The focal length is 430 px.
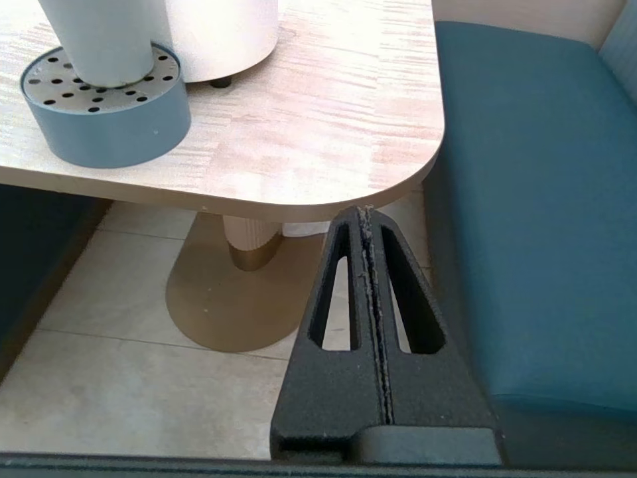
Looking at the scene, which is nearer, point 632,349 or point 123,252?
point 632,349

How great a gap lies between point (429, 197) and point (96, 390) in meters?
0.876

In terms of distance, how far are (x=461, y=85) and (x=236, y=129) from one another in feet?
2.729

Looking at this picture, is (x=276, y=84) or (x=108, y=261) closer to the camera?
(x=276, y=84)

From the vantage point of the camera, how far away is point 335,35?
49.9 centimetres

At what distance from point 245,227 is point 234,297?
17.7 centimetres

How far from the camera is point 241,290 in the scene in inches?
41.61

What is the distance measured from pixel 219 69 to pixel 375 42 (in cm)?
19.2

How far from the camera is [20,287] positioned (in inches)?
34.85

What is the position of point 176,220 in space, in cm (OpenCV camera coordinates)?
(-40.4, -5.4, 121.4)

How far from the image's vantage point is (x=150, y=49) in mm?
343

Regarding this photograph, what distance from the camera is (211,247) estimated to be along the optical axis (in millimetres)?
1144

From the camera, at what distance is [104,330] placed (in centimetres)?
98.4

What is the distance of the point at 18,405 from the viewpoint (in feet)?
2.869

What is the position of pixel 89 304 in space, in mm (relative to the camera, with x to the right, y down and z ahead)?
(-554, 159, 1027)

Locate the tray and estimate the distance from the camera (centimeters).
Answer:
(104, 109), 30.6 centimeters

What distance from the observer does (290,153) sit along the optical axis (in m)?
0.348
